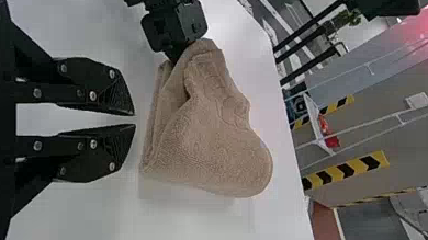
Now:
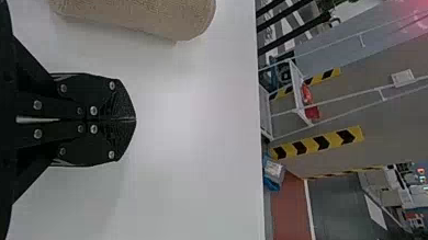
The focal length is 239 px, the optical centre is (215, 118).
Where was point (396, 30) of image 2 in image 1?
[402, 56]
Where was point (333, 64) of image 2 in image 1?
[346, 91]
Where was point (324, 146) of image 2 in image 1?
[349, 173]
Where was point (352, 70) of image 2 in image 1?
[366, 97]
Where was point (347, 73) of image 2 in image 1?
[361, 100]
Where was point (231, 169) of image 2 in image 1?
[287, 222]
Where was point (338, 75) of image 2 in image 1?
[352, 102]
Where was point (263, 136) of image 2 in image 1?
hidden
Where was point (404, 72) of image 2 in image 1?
[418, 95]
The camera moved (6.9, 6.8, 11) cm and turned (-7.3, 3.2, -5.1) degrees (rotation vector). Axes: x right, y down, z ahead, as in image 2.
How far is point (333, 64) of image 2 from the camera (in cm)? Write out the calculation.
Same point in image 1: (346, 91)
Lens distortion: small
Without the rotation = (346, 91) rotated by (7.3, -3.2, 5.1) degrees = (335, 72)
Parallax in y = 72 - 64 = 8 px, too small to triangulate
Estimated depth: about 219.2 cm
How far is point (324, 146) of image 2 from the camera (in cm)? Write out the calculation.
Same point in image 1: (349, 173)
Lens distortion: small
Without the rotation = (349, 173) rotated by (7.3, -3.2, 5.1) degrees = (325, 151)
Parallax in y = 151 - 146 = 5 px, too small to triangulate
Estimated depth: about 196.4 cm
